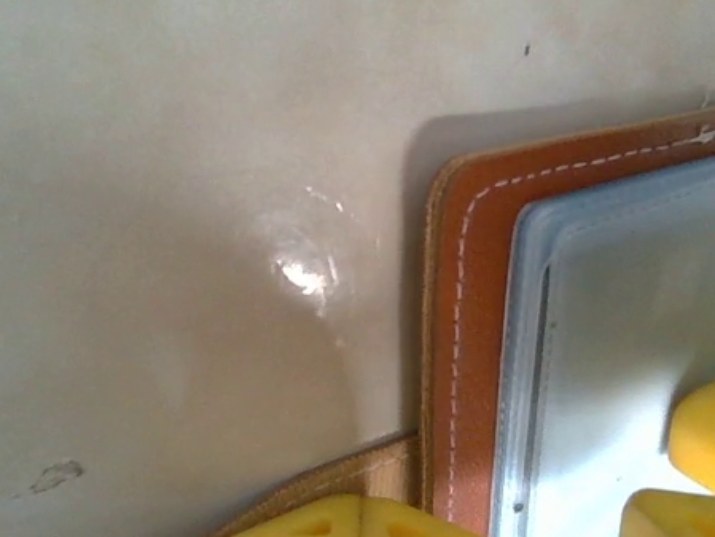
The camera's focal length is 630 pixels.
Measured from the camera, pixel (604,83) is 83 mm away.
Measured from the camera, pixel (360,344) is 81 mm away.
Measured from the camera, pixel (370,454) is 88 mm away.
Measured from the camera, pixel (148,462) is 72 mm away.
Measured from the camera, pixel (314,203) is 70 mm away.
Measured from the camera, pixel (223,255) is 67 mm away.
